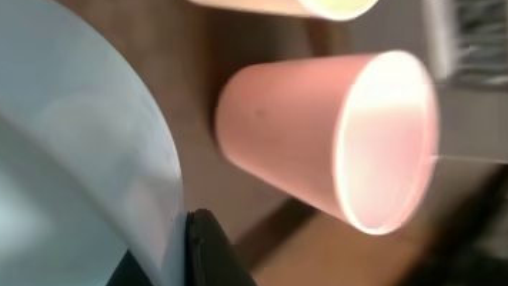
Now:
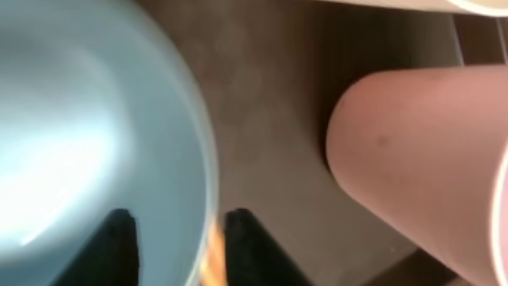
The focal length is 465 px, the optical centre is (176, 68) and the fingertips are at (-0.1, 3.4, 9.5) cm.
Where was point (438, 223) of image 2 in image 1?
[301, 168]
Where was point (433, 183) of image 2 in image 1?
[297, 139]
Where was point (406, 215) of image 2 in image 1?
[280, 167]
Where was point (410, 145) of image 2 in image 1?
[279, 114]
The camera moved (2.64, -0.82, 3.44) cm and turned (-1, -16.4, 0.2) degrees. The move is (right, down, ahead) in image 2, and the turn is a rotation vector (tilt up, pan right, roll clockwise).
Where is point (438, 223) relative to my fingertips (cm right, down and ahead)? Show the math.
Same point in image 1: (301, 168)
Lens distortion: small
Without the rotation = (301, 168) rotated by (1, 16.4, -0.2) degrees = (460, 171)
Parallax in y = 171 - 223 = -52 px
Pixels from centre = 171 - 68 = 103 px
Depth = (focal length × move down - pixels from centre × move ahead) / parallax = (465 × (-0.82) - 103 × 3.44) / (-52) = (-381.3 - 354.32) / (-52) = -735.62 / (-52) = 14.1 cm
Right of the camera ≈ 8.1 cm
Down from the camera ≈ 4.8 cm
From the fingertips = (right, down, depth) - fingertips = (8.1, 4.8, 14.1) - (-0.1, 3.4, 9.5) = (8.2, 1.4, 4.6) cm
Between the fingers? no
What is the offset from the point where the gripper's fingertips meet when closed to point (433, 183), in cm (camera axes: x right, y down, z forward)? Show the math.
Same point in image 1: (297, 139)
Lens distortion: small
Without the rotation = (297, 139) rotated by (1, 16.4, -0.2) degrees = (455, 139)
Parallax in y = 139 - 183 = -44 px
Pixels from centre = 139 - 68 = 71 px
Depth = (focal length × move down - pixels from centre × move ahead) / parallax = (465 × (-0.82) - 71 × 3.44) / (-44) = (-381.3 - 244.24) / (-44) = -625.54 / (-44) = 14.2 cm
Right of the camera = (x - centre x) × depth / focal length = (433 - 176) × 14.2 / 465 = 7.8 cm
Down from the camera = (y - centre y) × depth / focal length = (183 - 68) × 14.2 / 465 = 3.5 cm
From the fingertips = (right, down, depth) - fingertips = (7.8, 3.5, 14.2) - (-0.1, 3.4, 9.5) = (7.9, 0.1, 4.7) cm
Between the fingers? no
